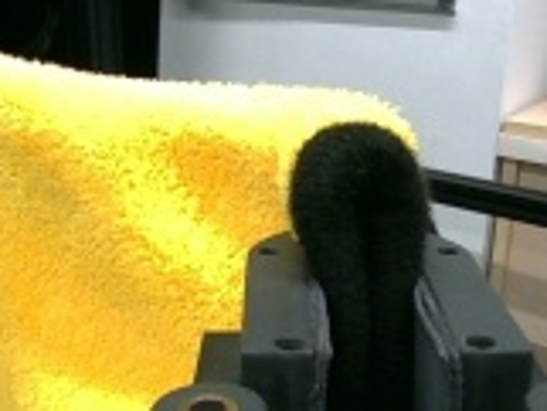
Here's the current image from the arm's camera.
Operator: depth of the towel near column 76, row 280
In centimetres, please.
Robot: 15.7 centimetres
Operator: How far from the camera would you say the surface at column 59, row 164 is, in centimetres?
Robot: 15.2 centimetres
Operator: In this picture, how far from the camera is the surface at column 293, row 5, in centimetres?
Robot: 146.8 centimetres
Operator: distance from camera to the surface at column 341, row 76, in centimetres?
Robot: 144.5 centimetres
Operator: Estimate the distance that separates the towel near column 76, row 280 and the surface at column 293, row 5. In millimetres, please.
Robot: 1375 millimetres
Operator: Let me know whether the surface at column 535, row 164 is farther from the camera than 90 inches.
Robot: Nope
